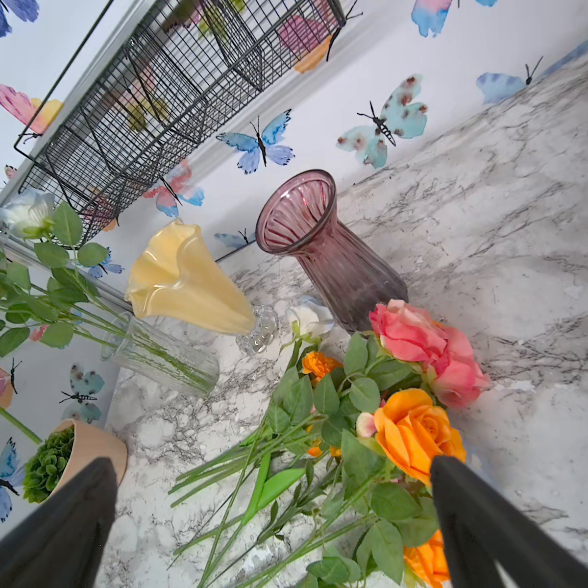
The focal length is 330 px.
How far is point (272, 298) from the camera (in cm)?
62.2
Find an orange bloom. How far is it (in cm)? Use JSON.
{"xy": [323, 362], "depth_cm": 44.6}
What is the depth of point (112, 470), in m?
0.100
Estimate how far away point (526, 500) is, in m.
0.292
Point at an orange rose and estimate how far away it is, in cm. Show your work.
Location: (417, 435)
Endpoints: (387, 455), (447, 415)
Size in the image = √((447 − 387)² + (455 − 415)²) = 72 px
True size ≈ 6.3 cm
Distance = focal length × true size / size in the image = 330 × 6.3 / 72 = 28.9 cm
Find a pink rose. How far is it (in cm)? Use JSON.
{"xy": [411, 335], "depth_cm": 33.0}
